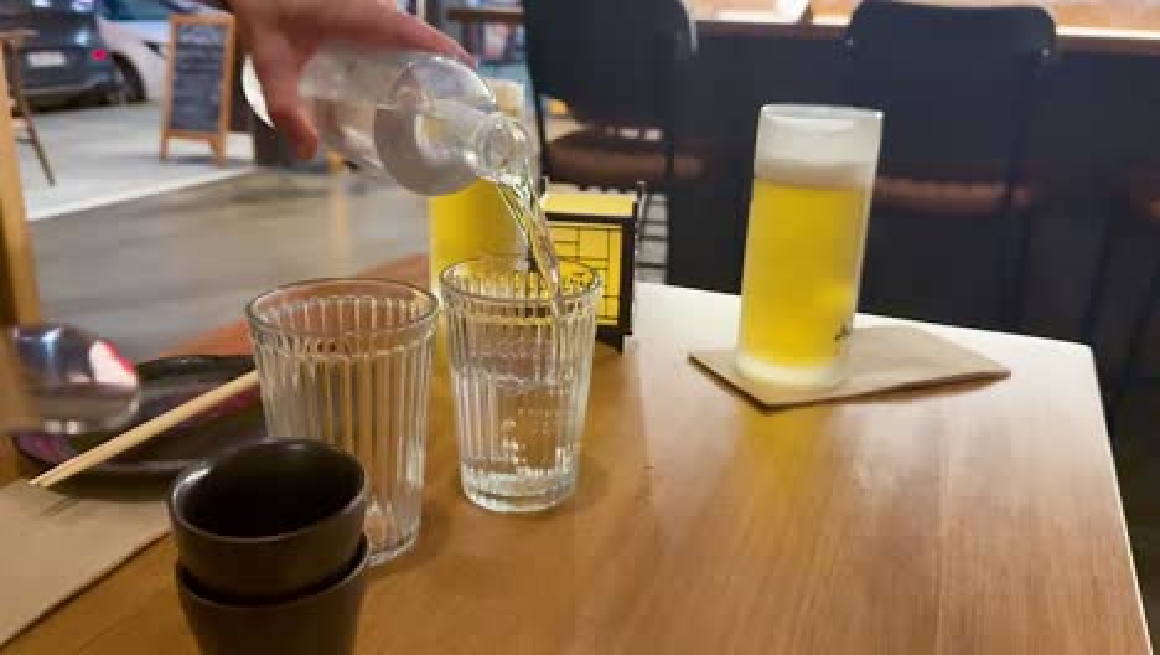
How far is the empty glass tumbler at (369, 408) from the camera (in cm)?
49.4
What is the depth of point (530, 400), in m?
0.567
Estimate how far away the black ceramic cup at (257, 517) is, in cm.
36.4
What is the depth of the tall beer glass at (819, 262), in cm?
72.6
